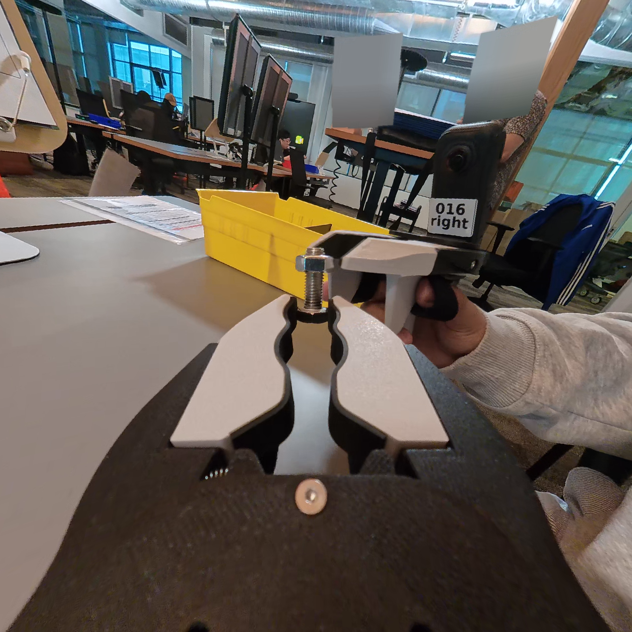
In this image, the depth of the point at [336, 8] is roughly 149.5 inches.
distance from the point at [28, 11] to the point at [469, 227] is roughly 314.3 inches
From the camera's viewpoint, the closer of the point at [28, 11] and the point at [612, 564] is the point at [612, 564].
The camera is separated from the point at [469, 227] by 8.5 inches.
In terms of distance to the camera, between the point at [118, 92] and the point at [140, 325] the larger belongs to the point at [118, 92].
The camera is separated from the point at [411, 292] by 6.8 inches.
